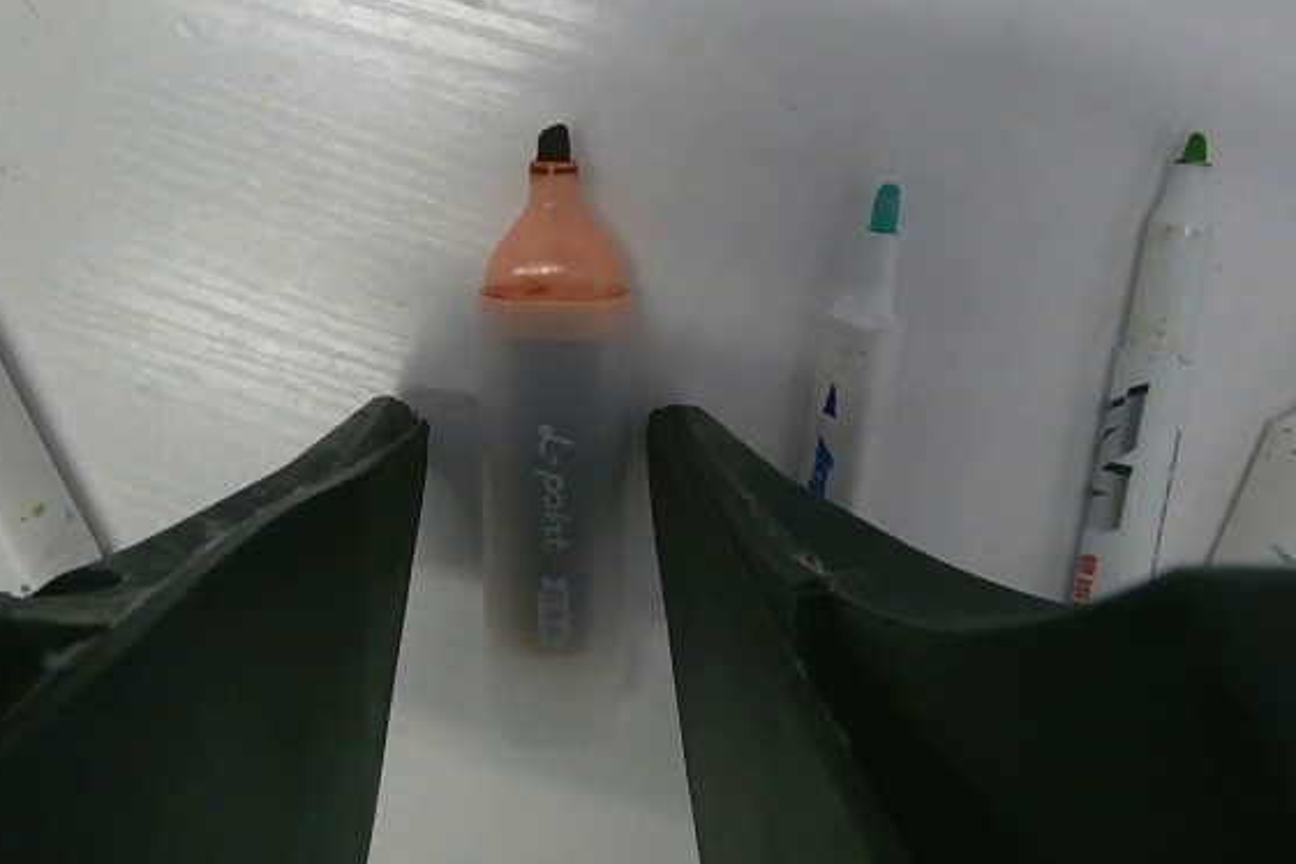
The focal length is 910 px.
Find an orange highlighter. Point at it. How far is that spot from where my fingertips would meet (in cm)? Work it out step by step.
Where the fingertips would meet: at (535, 421), depth ~ 14.9 cm
Orange highlighter: at (553, 301), depth ~ 13.2 cm
Forward = object depth - fingertip depth = 13.2 - 14.9 = -1.7 cm
Right of the fingertips ~ 0.3 cm
Down from the fingertips ~ -1.9 cm
Total distance = sqrt(forward**2 + right**2 + down**2) = sqrt((-1.7)**2 + 0.3**2 + (-1.9)**2) = 2.6 cm
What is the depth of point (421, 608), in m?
0.16
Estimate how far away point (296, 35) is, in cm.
14.0
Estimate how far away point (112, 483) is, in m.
0.16
